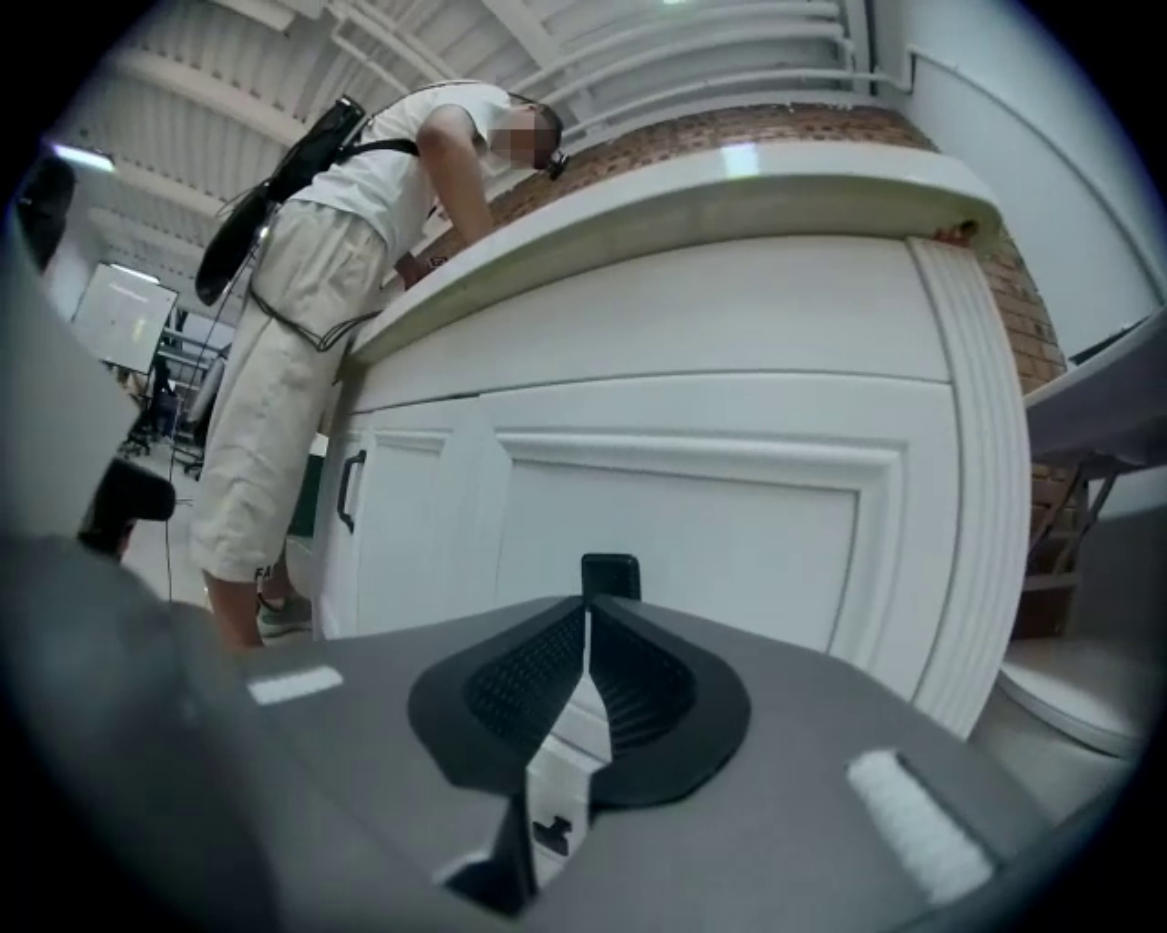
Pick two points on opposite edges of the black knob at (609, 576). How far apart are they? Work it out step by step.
Physical size: about 2.7 cm
Edges: (582, 576), (639, 576)
Size in pixels = 639 - 582 = 57 px
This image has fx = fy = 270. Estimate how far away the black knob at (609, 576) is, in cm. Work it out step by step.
Depth = focal length * physical size / size in pixels = 270 * 2.7 / 57 = 12.8 cm
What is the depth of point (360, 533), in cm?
31.6
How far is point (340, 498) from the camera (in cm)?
34.3
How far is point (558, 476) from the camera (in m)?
0.154
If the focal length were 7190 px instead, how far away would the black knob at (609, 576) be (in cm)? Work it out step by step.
Depth = focal length * physical size / size in pixels = 7190 * 2.7 / 57 = 340.6 cm
